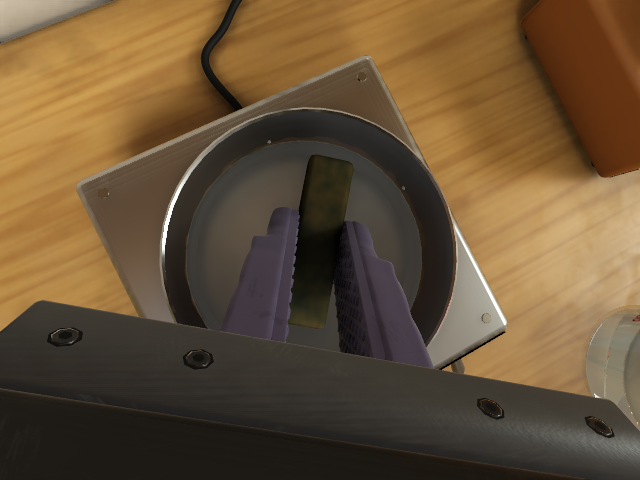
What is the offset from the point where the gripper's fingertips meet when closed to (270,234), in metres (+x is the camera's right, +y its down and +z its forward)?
(-0.016, -0.002, -0.038)

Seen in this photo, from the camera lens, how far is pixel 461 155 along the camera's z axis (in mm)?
336

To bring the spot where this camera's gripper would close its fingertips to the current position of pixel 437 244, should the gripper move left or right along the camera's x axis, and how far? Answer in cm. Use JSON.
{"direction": "right", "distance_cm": 5.7}

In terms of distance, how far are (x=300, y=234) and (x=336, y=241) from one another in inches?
0.63

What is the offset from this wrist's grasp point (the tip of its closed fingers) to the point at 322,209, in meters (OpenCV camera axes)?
(0.003, -0.013, -0.007)

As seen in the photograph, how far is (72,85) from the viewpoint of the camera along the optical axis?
304 millimetres

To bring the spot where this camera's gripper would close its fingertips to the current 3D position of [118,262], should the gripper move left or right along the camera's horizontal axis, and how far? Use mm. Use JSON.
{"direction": "left", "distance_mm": 107}

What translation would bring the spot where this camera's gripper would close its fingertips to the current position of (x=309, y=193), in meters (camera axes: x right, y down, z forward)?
(-0.003, -0.020, -0.007)

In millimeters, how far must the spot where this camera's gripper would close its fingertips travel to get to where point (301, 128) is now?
53

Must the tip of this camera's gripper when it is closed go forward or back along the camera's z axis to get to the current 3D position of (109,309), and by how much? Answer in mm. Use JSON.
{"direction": "forward", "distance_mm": 109}

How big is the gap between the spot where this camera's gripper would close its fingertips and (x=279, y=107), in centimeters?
9.6

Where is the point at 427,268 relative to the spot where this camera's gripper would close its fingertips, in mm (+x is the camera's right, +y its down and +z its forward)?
(55, 14, 17)

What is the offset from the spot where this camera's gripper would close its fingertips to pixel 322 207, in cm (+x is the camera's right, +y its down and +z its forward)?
(0.3, -1.4, -0.7)

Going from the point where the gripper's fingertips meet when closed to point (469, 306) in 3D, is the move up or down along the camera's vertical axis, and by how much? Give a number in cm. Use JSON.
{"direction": "down", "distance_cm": 4.0}

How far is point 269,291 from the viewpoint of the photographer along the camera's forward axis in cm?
11.1

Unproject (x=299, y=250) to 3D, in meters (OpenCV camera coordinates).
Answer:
(-0.009, 0.004, 0.176)

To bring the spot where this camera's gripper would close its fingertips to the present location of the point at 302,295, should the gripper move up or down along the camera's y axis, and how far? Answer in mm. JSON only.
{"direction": "down", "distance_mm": 24}

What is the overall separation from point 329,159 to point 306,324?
0.072m

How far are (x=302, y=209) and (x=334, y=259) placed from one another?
2.6 centimetres

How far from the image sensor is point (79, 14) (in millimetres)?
310
